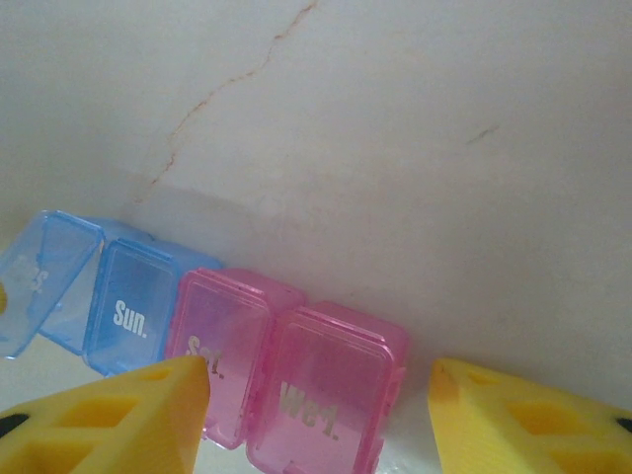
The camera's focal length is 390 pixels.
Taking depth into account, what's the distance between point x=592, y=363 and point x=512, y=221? 3.4 cm
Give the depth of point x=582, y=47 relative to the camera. 8.3 cm
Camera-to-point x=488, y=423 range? 6.4 cm
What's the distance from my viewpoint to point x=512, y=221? 8.8 cm
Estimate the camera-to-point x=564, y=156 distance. 8.4 cm
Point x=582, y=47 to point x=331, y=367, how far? 8.7 cm
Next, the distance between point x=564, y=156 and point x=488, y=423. 5.9 cm
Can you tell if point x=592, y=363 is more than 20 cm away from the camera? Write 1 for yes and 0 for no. 0
